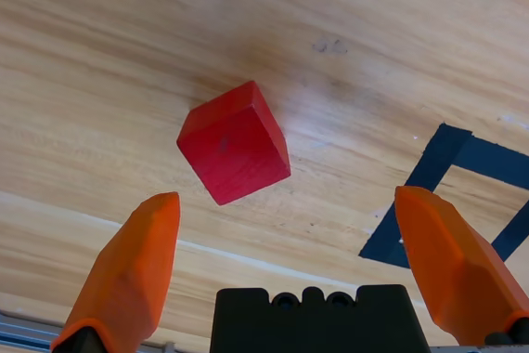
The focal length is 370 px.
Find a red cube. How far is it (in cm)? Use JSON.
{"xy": [232, 143], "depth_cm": 16.5}
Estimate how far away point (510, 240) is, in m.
0.247
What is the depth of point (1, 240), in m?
0.241
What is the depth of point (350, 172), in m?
0.220
